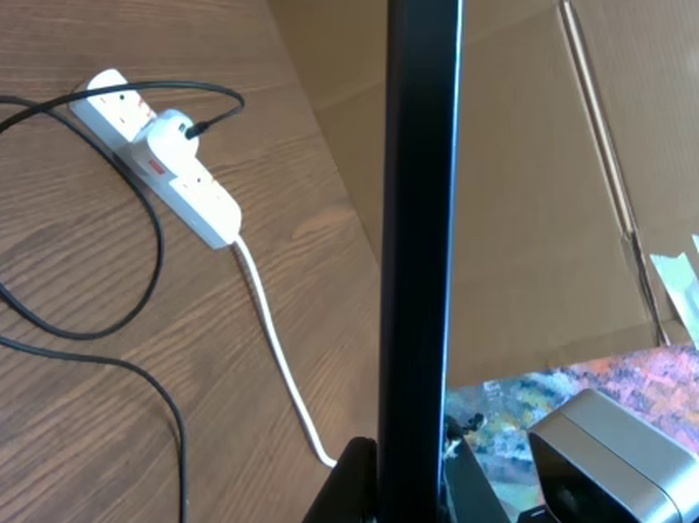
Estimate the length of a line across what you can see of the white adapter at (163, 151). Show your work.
Physical size ≈ 18.5 cm
Edge pixels: (110, 93), (237, 231)
Apparent size = sqrt((237 - 110)^2 + (231 - 93)^2) = 188 px
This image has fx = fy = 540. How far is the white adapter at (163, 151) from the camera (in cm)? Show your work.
Depth = focal length * physical size / apparent size = 540 * 18.5 / 188 = 53.1 cm
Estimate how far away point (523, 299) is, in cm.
98.8
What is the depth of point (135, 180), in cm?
52.6
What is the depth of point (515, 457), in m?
1.131
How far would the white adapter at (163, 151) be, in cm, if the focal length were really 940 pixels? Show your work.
Depth = focal length * physical size / apparent size = 940 * 18.5 / 188 = 92.5 cm
